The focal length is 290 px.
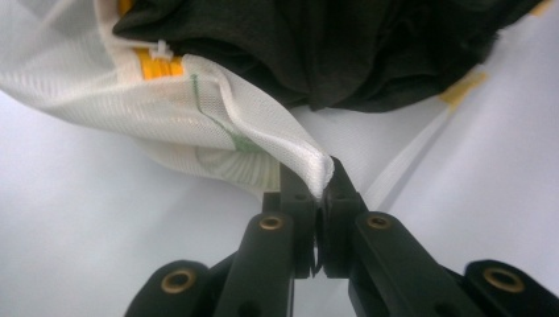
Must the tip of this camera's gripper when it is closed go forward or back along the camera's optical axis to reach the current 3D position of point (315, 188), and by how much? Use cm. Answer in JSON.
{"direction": "back", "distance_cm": 2.5}

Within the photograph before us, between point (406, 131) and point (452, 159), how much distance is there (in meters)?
0.029

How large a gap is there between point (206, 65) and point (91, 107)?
0.038 m

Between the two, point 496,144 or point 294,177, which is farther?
point 496,144

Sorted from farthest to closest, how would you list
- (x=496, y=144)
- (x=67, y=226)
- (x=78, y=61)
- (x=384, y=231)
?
(x=496, y=144), (x=67, y=226), (x=78, y=61), (x=384, y=231)

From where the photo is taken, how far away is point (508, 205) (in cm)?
15.1

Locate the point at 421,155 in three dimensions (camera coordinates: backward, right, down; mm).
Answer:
(-160, 79, -2)

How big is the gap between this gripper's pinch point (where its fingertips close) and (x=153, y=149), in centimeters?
6.4

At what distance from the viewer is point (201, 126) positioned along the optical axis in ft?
0.309

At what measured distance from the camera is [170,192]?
0.482ft

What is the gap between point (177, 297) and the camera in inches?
2.01

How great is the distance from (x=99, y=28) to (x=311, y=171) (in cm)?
8.2

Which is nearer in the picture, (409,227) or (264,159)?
(264,159)

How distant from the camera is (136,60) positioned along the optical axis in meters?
0.092

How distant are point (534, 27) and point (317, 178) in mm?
226

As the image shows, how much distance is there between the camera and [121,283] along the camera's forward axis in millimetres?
131

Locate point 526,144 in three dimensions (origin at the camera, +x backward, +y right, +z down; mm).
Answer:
(-165, 144, -8)

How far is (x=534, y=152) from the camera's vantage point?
16.3cm

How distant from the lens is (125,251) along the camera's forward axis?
0.136 metres

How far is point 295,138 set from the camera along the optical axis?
0.089 metres

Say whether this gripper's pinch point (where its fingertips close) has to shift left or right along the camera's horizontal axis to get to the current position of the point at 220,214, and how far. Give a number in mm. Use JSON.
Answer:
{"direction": "left", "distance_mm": 39}

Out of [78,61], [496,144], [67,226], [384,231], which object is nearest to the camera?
[384,231]

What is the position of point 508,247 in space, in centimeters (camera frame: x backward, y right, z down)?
(-14.3, 11.5, 4.5)

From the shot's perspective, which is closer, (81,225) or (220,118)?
(220,118)

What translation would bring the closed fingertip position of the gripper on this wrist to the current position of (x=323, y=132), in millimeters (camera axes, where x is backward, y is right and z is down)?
(-51, 15, -17)

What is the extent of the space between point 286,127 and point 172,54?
1.74 inches

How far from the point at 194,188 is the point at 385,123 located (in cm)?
11.3
